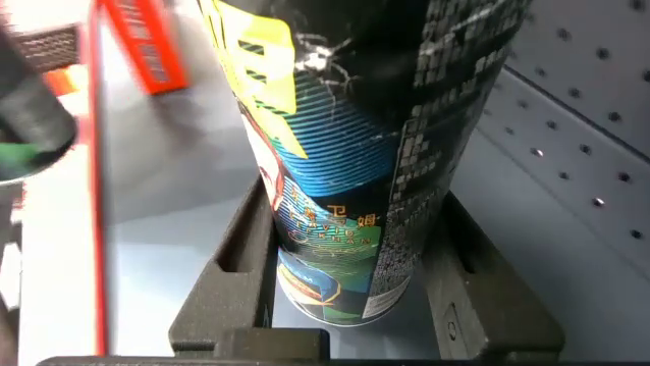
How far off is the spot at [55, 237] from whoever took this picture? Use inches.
Maybe 9.0 in.
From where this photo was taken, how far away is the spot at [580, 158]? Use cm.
It's roughly 21.0 cm from the lens.
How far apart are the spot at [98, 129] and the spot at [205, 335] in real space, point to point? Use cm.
They're about 30.2 cm apart.
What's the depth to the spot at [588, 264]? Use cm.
It's 21.8 cm away.
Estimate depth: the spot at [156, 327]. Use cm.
The camera is 19.0 cm from the spot at [156, 327].
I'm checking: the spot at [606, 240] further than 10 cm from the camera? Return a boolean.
true
